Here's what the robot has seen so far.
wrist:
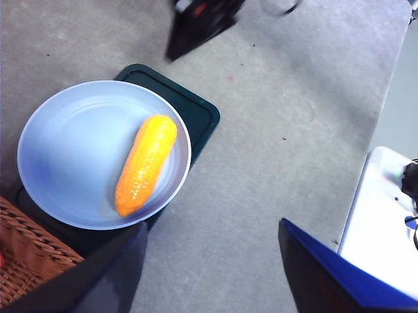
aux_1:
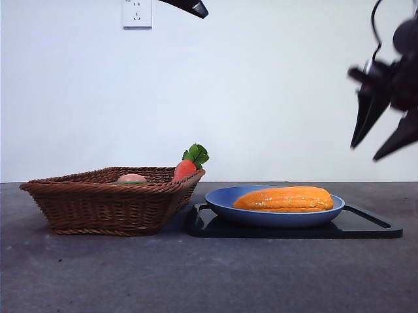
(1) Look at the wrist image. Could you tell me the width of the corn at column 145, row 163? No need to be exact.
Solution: 4 centimeters
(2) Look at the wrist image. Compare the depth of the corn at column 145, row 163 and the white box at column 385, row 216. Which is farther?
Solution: the white box
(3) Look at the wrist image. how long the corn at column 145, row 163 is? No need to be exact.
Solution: 14 centimeters
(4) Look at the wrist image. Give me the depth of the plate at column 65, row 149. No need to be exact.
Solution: 39 centimeters
